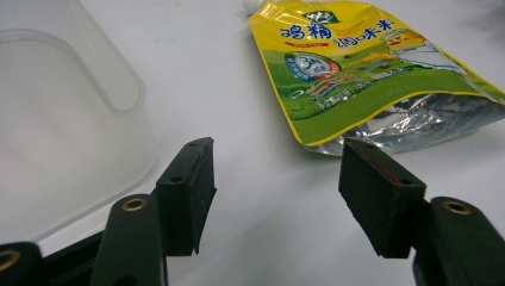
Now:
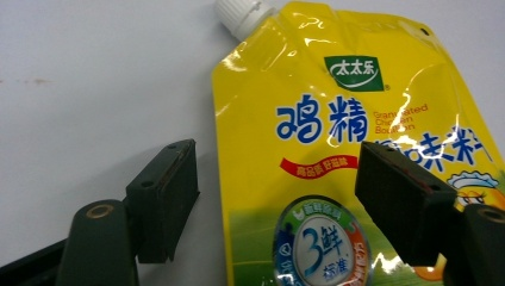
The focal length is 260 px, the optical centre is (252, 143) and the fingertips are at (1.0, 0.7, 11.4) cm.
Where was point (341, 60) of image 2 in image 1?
[311, 13]
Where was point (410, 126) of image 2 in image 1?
[356, 30]
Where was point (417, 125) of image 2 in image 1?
[360, 28]
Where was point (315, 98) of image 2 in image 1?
[298, 25]
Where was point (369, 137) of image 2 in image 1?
[334, 37]
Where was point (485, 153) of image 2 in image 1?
[398, 24]
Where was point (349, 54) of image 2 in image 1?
[315, 11]
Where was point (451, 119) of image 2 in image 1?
[378, 19]
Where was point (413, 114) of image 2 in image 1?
[357, 26]
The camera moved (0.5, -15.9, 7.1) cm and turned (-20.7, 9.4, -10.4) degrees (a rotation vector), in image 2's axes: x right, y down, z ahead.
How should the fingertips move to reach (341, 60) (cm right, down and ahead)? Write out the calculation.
Match in image 1: (311, 13)
Lens distortion: small
With the camera's turn undone = (311, 13) rotated by (20.7, -9.4, 10.4) degrees = (316, -115)
Disparity in y = -115 - 60 = -175 px
Pixels from centre = -115 - 143 = -258 px
Depth = (focal length * move down - pixels from centre * move ahead) / disparity = (260 * (-15.9) - (-258) * 7.1) / (-175) = (-4134 - (-1831.8)) / (-175) = -2302.2 / (-175) = 13.2 cm
Right of the camera = (x - centre x) * depth / focal length = (341 - 252) * 13.2 / 260 = 4.5 cm
Down from the camera = (y - centre y) * depth / focal length = (60 - 143) * 13.2 / 260 = -4.2 cm
From the fingertips = (right, down, depth) - fingertips = (4.5, -4.2, 13.2) - (1.0, 0.7, 11.4) = (3.5, -4.9, 1.8) cm
Between the fingers? no
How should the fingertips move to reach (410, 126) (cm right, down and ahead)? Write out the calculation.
Match in image 1: (356, 30)
Lens distortion: small
With the camera's turn undone = (356, 30) rotated by (20.7, -9.4, 10.4) degrees = (359, -72)
Disparity in y = -72 - 126 = -198 px
Pixels from centre = -72 - 143 = -215 px
Depth = (focal length * move down - pixels from centre * move ahead) / disparity = (260 * (-15.9) - (-215) * 7.1) / (-198) = (-4134 - (-1526.5)) / (-198) = -2607.5 / (-198) = 13.2 cm
Right of the camera = (x - centre x) * depth / focal length = (410 - 252) * 13.2 / 260 = 8.0 cm
Down from the camera = (y - centre y) * depth / focal length = (126 - 143) * 13.2 / 260 = -0.9 cm
From the fingertips = (right, down, depth) - fingertips = (8.0, -0.9, 13.2) - (1.0, 0.7, 11.4) = (7.0, -1.6, 1.8) cm
Between the fingers? no
